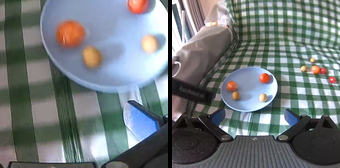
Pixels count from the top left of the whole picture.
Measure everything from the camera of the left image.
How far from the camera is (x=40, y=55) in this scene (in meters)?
0.31

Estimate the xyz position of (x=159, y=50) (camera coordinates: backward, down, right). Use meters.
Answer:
(-0.309, -0.046, 0.111)

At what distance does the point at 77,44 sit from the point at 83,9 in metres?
0.07

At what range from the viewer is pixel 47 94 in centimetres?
29.2

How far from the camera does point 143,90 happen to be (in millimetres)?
305

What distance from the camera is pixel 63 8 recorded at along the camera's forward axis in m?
0.32

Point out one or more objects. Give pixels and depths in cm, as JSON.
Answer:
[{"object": "light blue plate", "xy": [119, 75], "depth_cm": 30.0}]

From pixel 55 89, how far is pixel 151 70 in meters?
0.14

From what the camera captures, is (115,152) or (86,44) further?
(86,44)

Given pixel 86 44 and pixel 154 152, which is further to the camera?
pixel 86 44

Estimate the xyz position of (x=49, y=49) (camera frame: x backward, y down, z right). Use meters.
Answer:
(-0.288, -0.046, -0.045)

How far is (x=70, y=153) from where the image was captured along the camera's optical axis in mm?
274

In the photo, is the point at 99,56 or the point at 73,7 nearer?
the point at 99,56

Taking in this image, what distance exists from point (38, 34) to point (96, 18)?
0.09m

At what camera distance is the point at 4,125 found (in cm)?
27.3

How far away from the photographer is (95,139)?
281 mm

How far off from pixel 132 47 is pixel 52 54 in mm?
117

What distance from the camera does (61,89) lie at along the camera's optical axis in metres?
0.30
